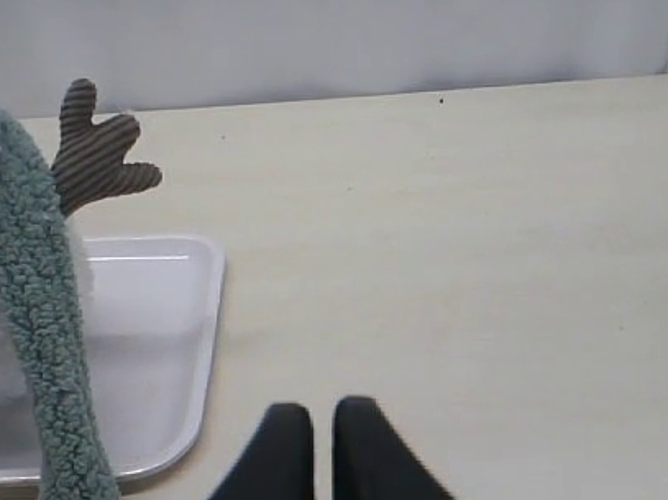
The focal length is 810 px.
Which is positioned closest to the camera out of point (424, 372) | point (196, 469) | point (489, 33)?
point (196, 469)

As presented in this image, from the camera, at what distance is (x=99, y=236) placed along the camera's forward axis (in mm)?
516

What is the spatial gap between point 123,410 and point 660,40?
0.562 m

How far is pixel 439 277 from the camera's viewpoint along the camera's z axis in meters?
0.477

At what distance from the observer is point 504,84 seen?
2.368 feet

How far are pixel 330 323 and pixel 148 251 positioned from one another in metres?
0.136

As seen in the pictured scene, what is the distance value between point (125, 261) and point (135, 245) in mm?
15

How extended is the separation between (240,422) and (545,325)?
0.174 m

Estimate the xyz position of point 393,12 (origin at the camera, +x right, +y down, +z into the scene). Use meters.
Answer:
(0.048, -0.195, 0.676)

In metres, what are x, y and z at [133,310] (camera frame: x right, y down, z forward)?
(-0.114, 0.035, 0.454)

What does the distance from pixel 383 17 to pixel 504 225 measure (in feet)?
0.797

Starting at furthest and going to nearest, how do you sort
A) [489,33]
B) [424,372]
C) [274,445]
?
[489,33]
[424,372]
[274,445]

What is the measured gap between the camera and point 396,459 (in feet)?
0.311

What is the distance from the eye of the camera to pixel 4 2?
0.640 meters

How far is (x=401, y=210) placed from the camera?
543 mm

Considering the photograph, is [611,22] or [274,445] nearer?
[274,445]

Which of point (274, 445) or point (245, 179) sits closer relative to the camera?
point (274, 445)

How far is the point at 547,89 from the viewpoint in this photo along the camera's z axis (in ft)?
2.339

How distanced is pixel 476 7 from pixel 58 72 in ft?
1.154

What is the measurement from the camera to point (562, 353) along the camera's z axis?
0.421 meters

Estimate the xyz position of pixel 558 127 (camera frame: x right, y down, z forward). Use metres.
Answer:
(0.175, -0.096, 0.648)

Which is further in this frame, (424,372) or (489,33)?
(489,33)

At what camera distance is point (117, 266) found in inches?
19.33
